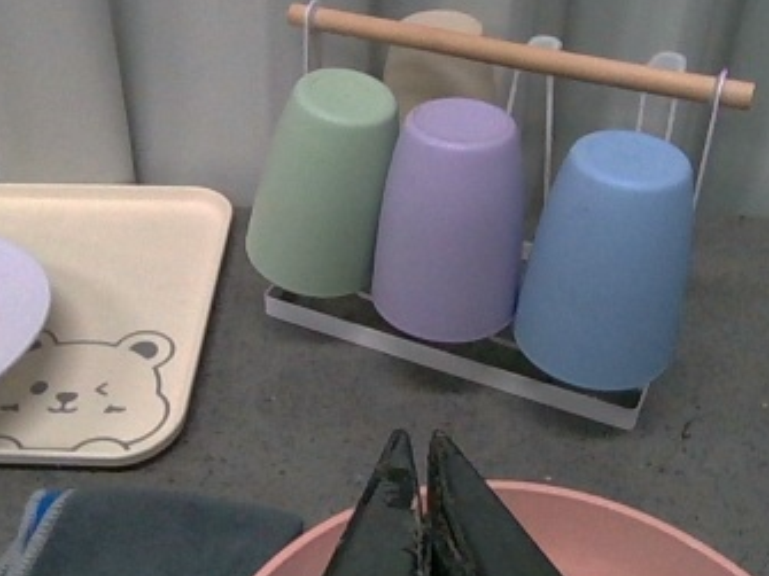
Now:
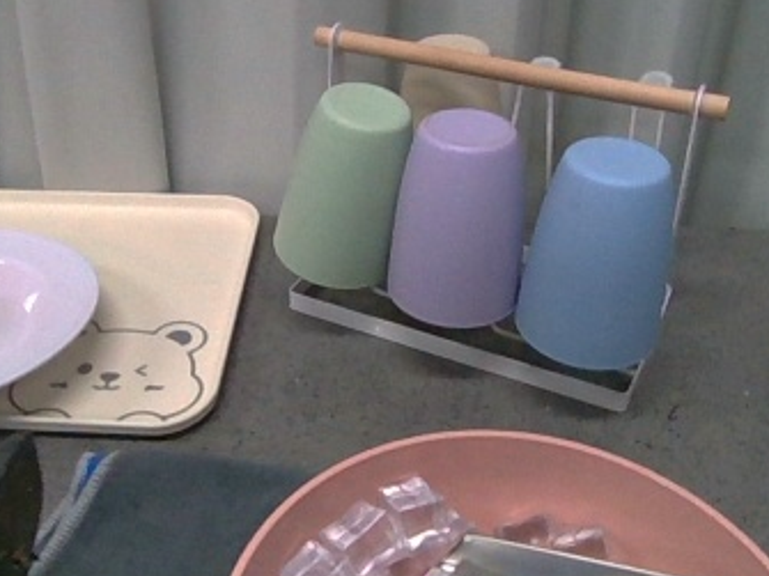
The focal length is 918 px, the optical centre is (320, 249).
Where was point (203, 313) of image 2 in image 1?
[170, 321]
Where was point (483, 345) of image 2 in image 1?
[477, 356]
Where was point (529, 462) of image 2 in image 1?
[536, 517]
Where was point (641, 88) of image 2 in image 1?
[652, 73]
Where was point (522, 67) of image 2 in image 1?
[519, 49]
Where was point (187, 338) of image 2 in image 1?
[152, 350]
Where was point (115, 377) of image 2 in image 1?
[72, 398]
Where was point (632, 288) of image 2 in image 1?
[646, 300]
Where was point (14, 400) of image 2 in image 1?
out of view
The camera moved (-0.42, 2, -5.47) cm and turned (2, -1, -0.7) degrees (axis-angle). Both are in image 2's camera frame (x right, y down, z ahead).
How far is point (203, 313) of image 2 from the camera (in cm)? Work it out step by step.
In image 1: (170, 321)
Lens distortion: small
With the camera's turn undone = (170, 321) rotated by (-2, 1, 0.7) degrees = (185, 351)
Parallax in y = 351 − 313 = 38 px
Pixels from centre = 351 − 249 = 102 px
Depth = (focal length × move down − pixels from centre × move ahead) / parallax = (918 × 2 − 102 × (-5.47)) / 38 = (1836 − (-557.94)) / 38 = 2393.94 / 38 = 63.0 cm
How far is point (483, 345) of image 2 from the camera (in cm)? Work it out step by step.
In image 1: (477, 356)
Lens distortion: small
With the camera's turn undone = (477, 356) rotated by (-2, 1, 0.7) degrees = (493, 391)
Parallax in y = 391 − 345 = 46 px
Pixels from centre = 391 − 249 = 142 px
Depth = (focal length × move down − pixels from centre × move ahead) / parallax = (918 × 2 − 142 × (-5.47)) / 46 = (1836 − (-776.74)) / 46 = 2612.74 / 46 = 56.8 cm
